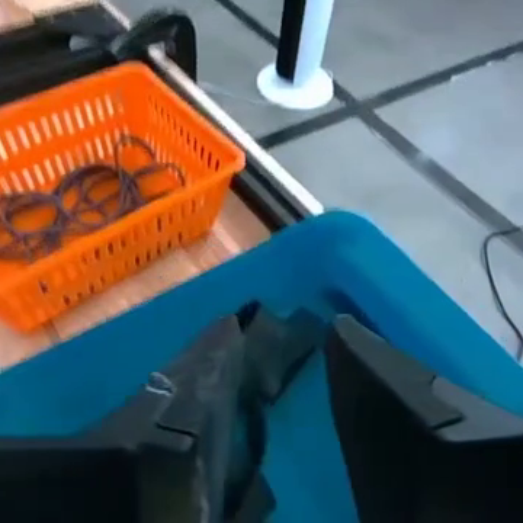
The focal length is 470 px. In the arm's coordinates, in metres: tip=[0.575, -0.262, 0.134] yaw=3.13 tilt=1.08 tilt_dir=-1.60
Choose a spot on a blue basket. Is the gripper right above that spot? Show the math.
Blue basket: pixel (329, 268)
Spot straight below the gripper: (260, 477)
Gap right in the image ≈ 0.036 m
Gap up in the image ≈ 0.097 m
Image right, in the arm's axes = (cos(yaw), sin(yaw)) = (cos(3.13), sin(3.13)) = (-1.000, 0.012)
Image up, in the arm's axes = (-sin(yaw), cos(yaw)) = (-0.012, -1.000)
Move = gap right × image right + gap up × image up = 0.036 × (-1.000, 0.012) + 0.097 × (-0.012, -1.000) = (-0.037, -0.097) m
Goal = tip + move = (0.575, -0.262) + (-0.037, -0.097) = (0.538, -0.359) m
Length of the move = √((-0.037)² + (-0.097)²) = 0.104 m
Lined up (within 0.02 m)? 0.104 ≥ 0.02, so no
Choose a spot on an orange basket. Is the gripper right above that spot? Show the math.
Orange basket: pixel (3, 153)
Spot straight below the gripper: (260, 477)
Gap right in the image ≈ -0.146 m
Gap up in the image ≈ 0.164 m
Image right, in the arm's axes = (cos(yaw), sin(yaw)) = (cos(3.13), sin(3.13)) = (-1.000, 0.012)
Image up, in the arm's axes = (-sin(yaw), cos(yaw)) = (-0.012, -1.000)
Move = gap right × image right + gap up × image up = -0.146 × (-1.000, 0.012) + 0.164 × (-0.012, -1.000) = (0.144, -0.166) m
Goal = tip + move = (0.575, -0.262) + (0.144, -0.166) = (0.719, -0.428) m
Length of the move = √(0.144² + (-0.166)²) = 0.220 m
Lined up (within 0.02 m)? 0.220 ≥ 0.02, so no
